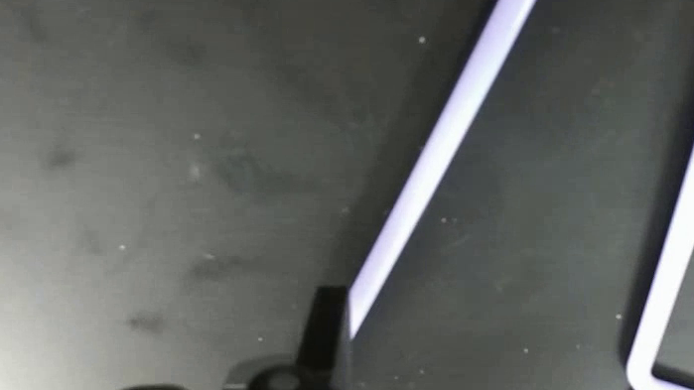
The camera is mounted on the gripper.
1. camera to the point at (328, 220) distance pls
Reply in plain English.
The point at (328, 220) has a depth from the camera of 19.0 cm.
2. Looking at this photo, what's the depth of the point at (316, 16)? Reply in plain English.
The distance between the lens and the point at (316, 16) is 16.1 cm.
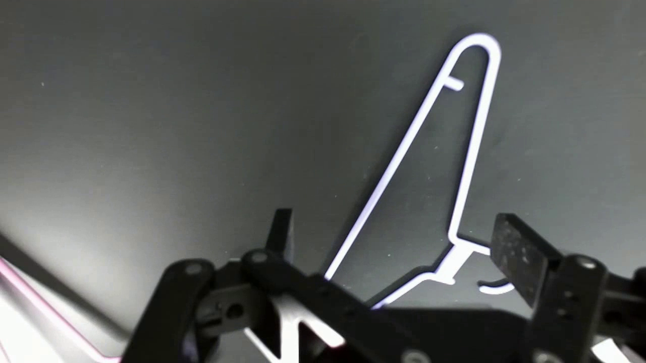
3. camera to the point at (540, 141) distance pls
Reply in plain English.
The point at (540, 141) has a depth from the camera of 31.5 cm.
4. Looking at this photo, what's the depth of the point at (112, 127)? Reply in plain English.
The distance between the lens and the point at (112, 127) is 27.9 cm.
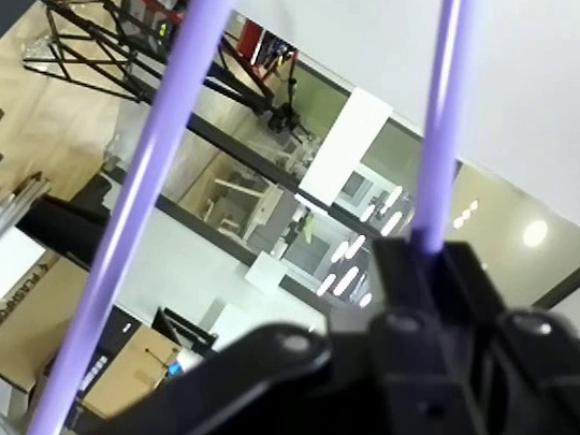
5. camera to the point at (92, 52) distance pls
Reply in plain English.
The point at (92, 52) has a depth from the camera of 344.0 cm.
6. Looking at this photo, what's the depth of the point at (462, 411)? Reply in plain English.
The distance between the lens and the point at (462, 411) is 9.8 cm.
